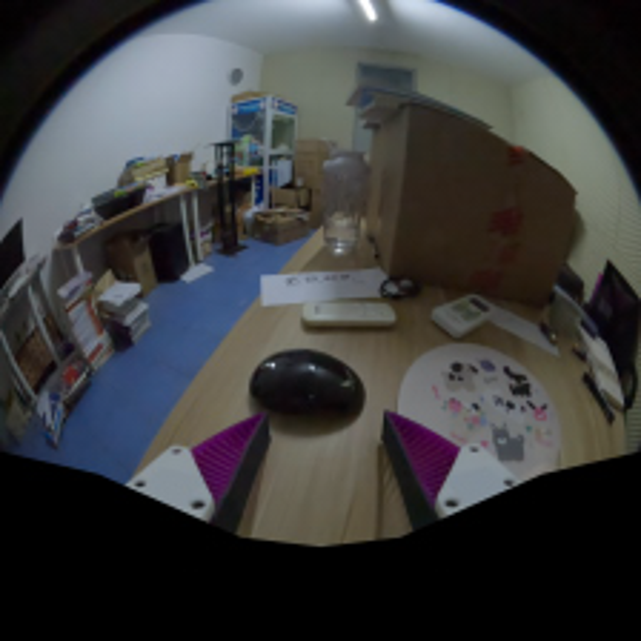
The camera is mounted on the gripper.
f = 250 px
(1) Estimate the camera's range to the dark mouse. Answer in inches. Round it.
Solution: 8
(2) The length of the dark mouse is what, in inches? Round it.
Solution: 4
